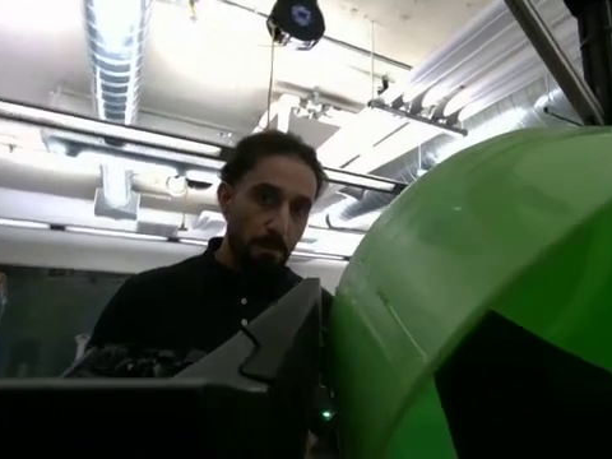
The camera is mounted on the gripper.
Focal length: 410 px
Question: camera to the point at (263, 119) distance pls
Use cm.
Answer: 362.4 centimetres

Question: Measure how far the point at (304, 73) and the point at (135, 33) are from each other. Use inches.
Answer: 49.3 inches

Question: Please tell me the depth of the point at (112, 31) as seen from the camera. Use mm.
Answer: 2284 millimetres

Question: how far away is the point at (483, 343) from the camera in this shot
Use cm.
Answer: 7.1 centimetres

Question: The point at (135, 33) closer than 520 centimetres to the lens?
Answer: yes

